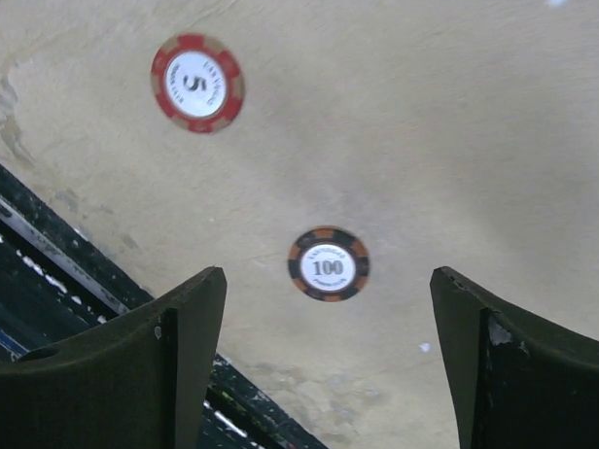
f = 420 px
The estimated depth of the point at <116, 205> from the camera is 21.7 centimeters.
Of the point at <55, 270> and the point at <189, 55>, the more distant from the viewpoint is the point at <55, 270>.
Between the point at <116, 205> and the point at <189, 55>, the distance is 8.5 centimeters.
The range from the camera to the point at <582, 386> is 5.7 centimeters.
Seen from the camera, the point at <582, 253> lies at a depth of 17.8 centimeters.
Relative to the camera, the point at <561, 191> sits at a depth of 16.9 centimeters.
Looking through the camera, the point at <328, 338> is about 22.5 centimeters away.
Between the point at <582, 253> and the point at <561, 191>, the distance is 3.2 centimeters.
